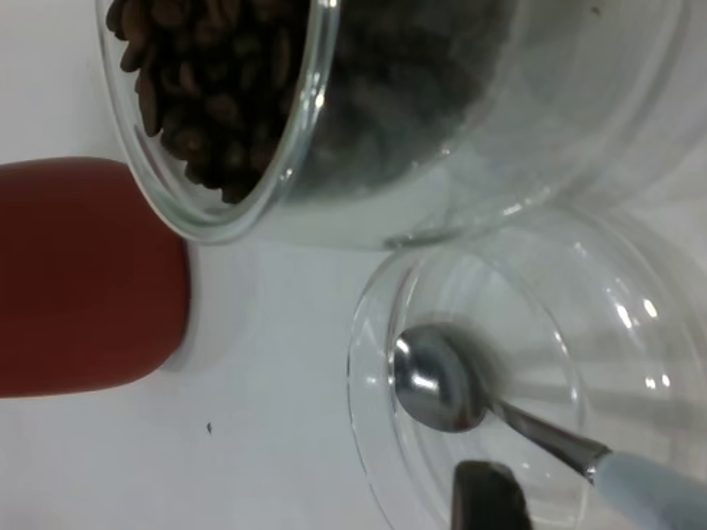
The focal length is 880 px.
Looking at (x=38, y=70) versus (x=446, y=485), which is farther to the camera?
(x=38, y=70)

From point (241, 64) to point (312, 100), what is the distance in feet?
0.130

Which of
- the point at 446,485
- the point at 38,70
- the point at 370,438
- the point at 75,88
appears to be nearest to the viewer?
the point at 446,485

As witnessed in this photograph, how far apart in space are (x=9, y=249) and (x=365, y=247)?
13.3 cm

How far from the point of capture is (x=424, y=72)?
13.2 centimetres

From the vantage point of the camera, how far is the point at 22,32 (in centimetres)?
49.5

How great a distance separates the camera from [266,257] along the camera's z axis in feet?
0.951

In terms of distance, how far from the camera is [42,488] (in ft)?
1.888

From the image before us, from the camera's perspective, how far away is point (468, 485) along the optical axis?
115mm

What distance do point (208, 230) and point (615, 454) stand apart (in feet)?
0.303

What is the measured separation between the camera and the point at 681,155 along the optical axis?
162mm

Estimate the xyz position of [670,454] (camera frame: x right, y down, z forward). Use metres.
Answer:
(0.060, 0.036, 0.170)

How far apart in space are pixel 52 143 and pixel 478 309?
0.333m

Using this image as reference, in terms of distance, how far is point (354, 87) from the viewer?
4.87 inches

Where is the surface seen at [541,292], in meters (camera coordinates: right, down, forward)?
(0.040, 0.006, 0.192)

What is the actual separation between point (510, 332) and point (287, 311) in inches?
3.89

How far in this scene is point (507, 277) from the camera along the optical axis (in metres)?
0.199

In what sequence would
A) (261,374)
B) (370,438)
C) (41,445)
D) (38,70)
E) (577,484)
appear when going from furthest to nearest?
(41,445), (38,70), (261,374), (370,438), (577,484)

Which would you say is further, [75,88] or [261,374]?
[75,88]

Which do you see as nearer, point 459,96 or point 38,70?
point 459,96

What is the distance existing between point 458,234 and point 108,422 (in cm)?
29.3

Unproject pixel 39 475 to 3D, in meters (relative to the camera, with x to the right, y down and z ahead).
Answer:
(-0.210, 0.141, 0.579)

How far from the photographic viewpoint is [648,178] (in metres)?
0.167
